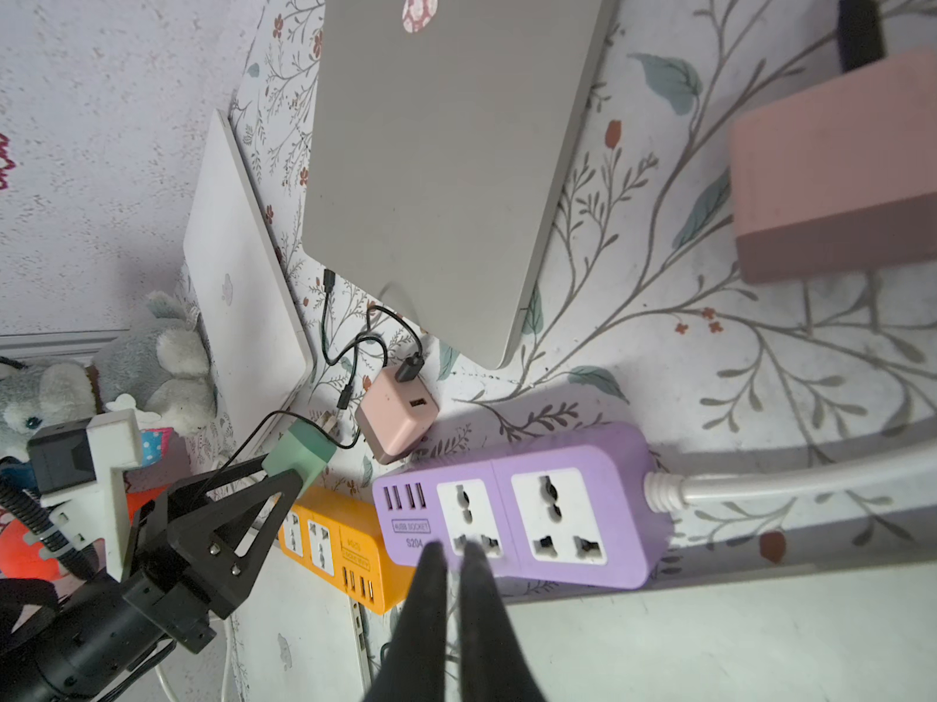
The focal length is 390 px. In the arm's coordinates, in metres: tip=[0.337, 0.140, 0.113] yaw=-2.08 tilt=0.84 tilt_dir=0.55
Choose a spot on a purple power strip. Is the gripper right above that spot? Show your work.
Purple power strip: at (564, 451)
Spot straight below the gripper: (590, 477)
Offset right in the picture ≈ -0.011 m
Offset up in the picture ≈ 0.007 m
Picture right, in the arm's axes = (cos(yaw), sin(yaw)) = (cos(-2.08), sin(-2.08)) = (-0.487, -0.873)
Picture up, in the arm's axes = (-sin(yaw), cos(yaw)) = (0.873, -0.487)
Move = offset right × picture right + offset up × picture up = -0.011 × (-0.487, -0.873) + 0.007 × (0.873, -0.487) = (0.011, 0.006) m
Target = tip + move = (0.337, 0.140) + (0.011, 0.006) = (0.348, 0.146) m
Length of the move = √(0.011² + 0.006²) = 0.013 m
Lined up (within 0.02 m)? 0.013 < 0.02, so yes
